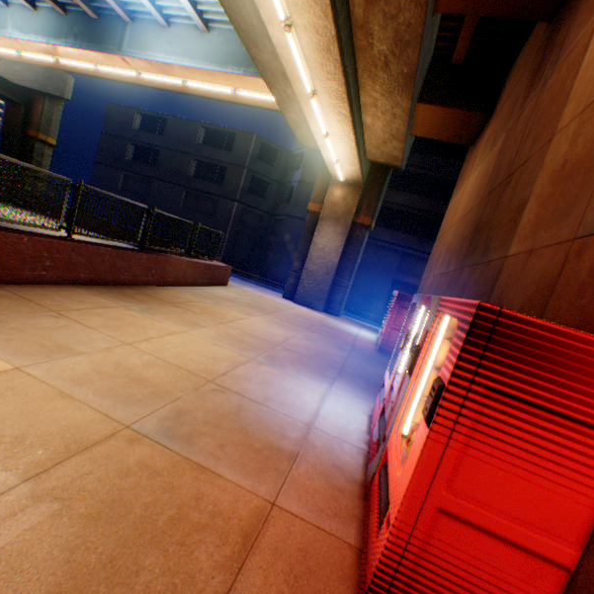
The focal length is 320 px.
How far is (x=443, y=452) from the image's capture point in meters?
1.75

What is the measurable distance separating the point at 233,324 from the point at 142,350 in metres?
3.25

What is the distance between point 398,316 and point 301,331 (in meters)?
3.09

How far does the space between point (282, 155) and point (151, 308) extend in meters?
26.2

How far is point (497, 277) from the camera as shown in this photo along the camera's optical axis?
4159 mm

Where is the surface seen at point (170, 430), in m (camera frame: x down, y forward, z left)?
(1.32, 3.07, 1.25)

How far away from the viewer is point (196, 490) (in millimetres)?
2449

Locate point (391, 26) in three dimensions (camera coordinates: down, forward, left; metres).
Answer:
(-5.23, 6.24, -1.83)

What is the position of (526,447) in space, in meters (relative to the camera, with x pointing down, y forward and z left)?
(0.78, 1.65, -1.18)

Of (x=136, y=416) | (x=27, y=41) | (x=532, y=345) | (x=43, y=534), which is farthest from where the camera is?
(x=27, y=41)

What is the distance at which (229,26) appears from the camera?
37.3ft

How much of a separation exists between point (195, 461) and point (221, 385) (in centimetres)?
162

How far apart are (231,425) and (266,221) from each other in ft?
92.6

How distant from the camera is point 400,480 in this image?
6.44ft

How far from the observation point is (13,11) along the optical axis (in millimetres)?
14030

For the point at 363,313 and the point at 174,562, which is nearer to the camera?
the point at 174,562

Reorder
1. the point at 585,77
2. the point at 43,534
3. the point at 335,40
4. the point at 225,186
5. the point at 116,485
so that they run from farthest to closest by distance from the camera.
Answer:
the point at 225,186 > the point at 335,40 > the point at 585,77 > the point at 116,485 > the point at 43,534

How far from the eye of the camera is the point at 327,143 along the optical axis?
1083 cm

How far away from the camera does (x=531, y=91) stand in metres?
5.82

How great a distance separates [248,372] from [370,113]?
858cm

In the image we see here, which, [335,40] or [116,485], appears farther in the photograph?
[335,40]

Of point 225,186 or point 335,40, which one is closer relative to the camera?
point 335,40

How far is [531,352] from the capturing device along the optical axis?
5.37 feet
